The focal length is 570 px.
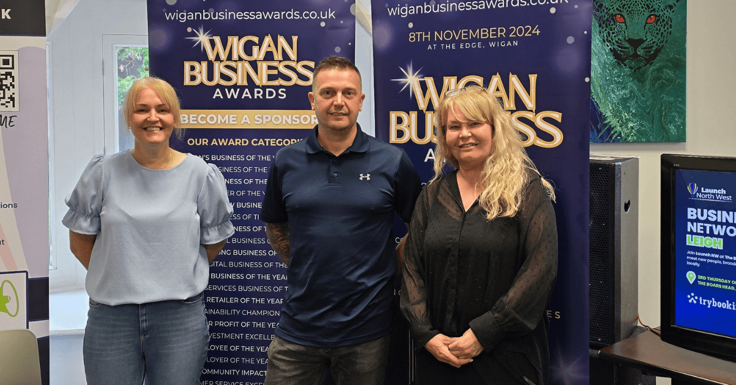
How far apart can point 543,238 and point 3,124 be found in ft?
7.93

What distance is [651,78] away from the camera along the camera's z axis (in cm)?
290

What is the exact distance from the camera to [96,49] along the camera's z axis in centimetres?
509

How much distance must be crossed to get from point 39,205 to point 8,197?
14 centimetres

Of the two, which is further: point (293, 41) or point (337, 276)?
point (293, 41)

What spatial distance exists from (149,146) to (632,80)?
2362 millimetres

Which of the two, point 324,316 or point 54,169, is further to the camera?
point 54,169

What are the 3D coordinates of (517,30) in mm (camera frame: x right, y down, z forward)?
(575, -624, 2209)

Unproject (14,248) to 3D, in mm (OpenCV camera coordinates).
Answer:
(-1635, 259, 2654)

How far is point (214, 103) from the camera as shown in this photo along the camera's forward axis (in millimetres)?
2680

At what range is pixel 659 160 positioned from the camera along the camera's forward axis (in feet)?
9.53

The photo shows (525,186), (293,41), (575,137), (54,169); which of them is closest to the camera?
(525,186)

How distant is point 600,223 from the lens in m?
2.08

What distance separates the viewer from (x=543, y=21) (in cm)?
216

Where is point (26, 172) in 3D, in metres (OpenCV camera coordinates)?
(-1.58, -0.09, 2.66)

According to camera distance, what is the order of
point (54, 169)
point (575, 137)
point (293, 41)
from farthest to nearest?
1. point (54, 169)
2. point (293, 41)
3. point (575, 137)

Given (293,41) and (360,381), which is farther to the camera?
(293,41)

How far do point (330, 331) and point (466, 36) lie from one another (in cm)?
126

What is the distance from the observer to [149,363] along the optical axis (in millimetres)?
2000

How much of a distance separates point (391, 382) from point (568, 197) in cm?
109

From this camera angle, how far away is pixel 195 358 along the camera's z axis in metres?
2.03

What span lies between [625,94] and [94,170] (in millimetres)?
2526

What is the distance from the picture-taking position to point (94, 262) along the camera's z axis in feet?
6.57
